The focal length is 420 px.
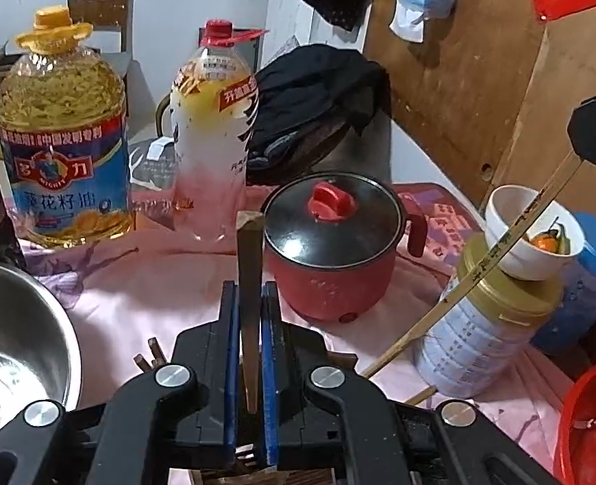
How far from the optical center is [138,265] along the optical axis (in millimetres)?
540

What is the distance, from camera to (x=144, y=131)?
238.2 centimetres

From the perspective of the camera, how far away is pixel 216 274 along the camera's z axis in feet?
1.842

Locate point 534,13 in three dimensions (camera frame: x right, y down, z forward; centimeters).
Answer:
(43.3, -38.1, 58.1)

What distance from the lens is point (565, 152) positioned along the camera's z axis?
58.7cm

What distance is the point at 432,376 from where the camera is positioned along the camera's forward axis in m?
0.485

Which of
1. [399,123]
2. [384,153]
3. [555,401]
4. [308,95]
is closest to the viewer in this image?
[555,401]

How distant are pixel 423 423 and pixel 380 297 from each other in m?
0.460

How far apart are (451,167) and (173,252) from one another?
0.636 metres

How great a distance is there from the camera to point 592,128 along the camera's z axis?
105 mm

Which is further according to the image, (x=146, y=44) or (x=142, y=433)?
(x=146, y=44)

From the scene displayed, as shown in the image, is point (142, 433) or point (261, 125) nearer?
point (142, 433)

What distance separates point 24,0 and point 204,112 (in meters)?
2.235

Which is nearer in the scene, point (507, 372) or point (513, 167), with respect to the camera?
point (507, 372)

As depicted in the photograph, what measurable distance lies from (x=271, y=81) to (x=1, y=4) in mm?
1931

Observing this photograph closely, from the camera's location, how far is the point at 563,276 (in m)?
0.485

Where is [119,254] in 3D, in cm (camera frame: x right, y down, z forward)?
(-23.7, 2.0, 52.9)

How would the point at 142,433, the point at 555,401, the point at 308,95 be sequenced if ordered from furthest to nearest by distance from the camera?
1. the point at 308,95
2. the point at 555,401
3. the point at 142,433

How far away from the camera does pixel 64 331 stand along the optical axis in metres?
0.345

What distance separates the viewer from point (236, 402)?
0.263ft

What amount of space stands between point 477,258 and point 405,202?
134 mm

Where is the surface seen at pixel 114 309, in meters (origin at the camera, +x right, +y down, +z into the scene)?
(-0.227, 0.089, 0.491)

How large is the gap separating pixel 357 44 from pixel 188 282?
1.008 metres
